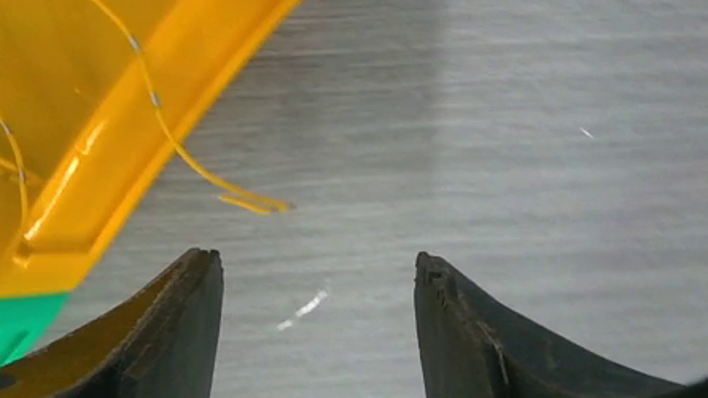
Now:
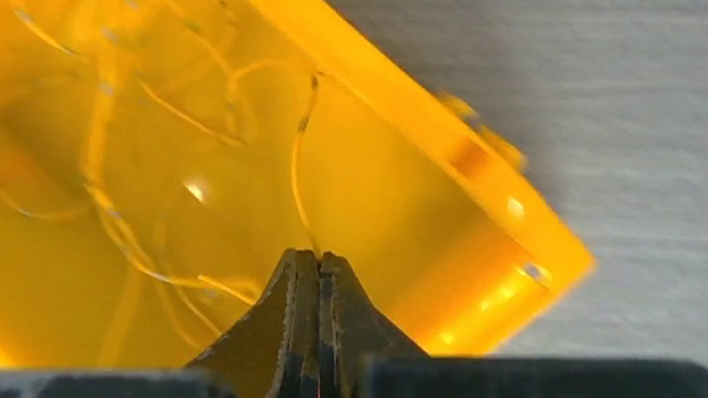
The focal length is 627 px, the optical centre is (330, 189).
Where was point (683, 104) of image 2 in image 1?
out of view
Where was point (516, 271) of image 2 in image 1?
out of view
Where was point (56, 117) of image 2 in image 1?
out of view
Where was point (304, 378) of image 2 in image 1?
on the gripper
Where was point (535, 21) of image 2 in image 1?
out of view
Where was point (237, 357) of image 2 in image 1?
on the gripper
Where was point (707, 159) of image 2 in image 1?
out of view
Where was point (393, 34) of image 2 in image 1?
out of view
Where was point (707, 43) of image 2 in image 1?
out of view
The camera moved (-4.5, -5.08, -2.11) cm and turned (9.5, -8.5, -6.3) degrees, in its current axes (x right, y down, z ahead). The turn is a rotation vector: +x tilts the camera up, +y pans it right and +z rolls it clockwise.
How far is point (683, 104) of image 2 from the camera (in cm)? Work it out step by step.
In image 1: out of view, so can't triangulate
Depth ≈ 18.9 cm
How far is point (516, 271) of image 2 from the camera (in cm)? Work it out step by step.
In image 1: out of view, so can't triangulate
Depth ≈ 16.2 cm
